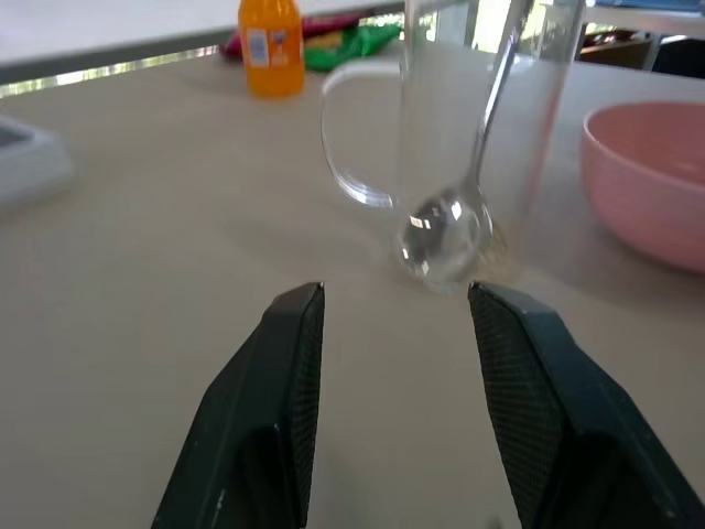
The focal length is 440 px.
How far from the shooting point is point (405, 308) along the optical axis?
0.192 m

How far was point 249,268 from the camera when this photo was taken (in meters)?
0.215

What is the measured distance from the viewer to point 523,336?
0.071 meters

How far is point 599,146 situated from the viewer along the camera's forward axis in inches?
7.91

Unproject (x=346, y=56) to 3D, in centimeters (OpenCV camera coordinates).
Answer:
(-0.8, -26.4, 54.3)

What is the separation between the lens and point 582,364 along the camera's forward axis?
6.5 centimetres

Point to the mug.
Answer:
(475, 121)

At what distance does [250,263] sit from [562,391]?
0.178m

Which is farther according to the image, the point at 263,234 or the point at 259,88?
the point at 259,88

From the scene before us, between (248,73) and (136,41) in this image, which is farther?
(136,41)

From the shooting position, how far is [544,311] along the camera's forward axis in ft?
0.249

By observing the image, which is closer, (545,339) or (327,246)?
(545,339)

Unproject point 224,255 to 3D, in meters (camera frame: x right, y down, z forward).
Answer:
(-0.067, -0.006, 0.224)

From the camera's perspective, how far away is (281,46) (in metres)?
0.421

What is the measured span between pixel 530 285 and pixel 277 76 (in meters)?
0.350

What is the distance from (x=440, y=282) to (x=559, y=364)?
0.141m

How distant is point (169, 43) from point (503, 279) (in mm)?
744

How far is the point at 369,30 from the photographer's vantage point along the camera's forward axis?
60.2cm
